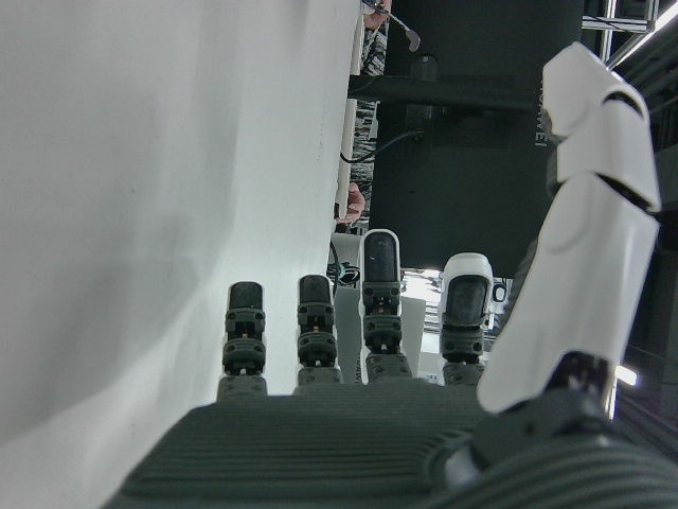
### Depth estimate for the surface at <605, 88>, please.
The camera sees the surface at <605, 88> at a depth of 9.8 centimetres.

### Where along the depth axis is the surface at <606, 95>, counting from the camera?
From where the picture was taken, the surface at <606, 95> is about 9.7 centimetres away.

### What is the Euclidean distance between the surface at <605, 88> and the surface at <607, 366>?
The 3D distance between the surface at <605, 88> and the surface at <607, 366> comes to 5.7 centimetres.

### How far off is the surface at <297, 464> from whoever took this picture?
From where the picture was taken, the surface at <297, 464> is about 8.0 centimetres away.

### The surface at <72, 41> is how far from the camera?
In this image, the depth of the surface at <72, 41> is roughly 12.8 centimetres.

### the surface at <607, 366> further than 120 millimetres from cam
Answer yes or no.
No

